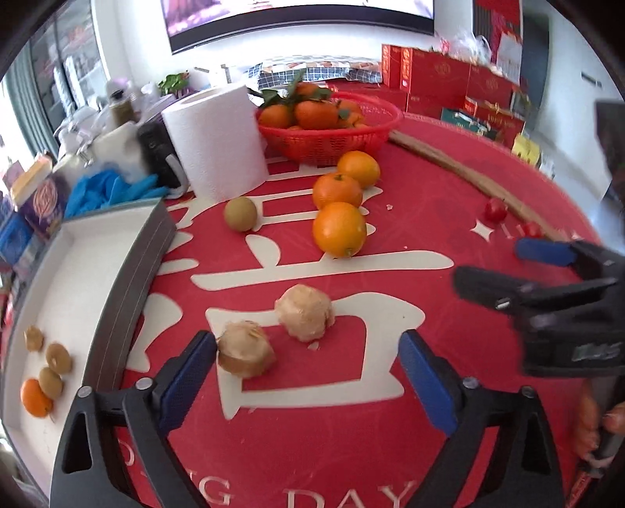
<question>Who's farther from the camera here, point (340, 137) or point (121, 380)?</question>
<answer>Point (340, 137).</answer>
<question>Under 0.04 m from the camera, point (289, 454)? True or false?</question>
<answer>False.</answer>
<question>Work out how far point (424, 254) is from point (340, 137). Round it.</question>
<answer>0.12 m.</answer>
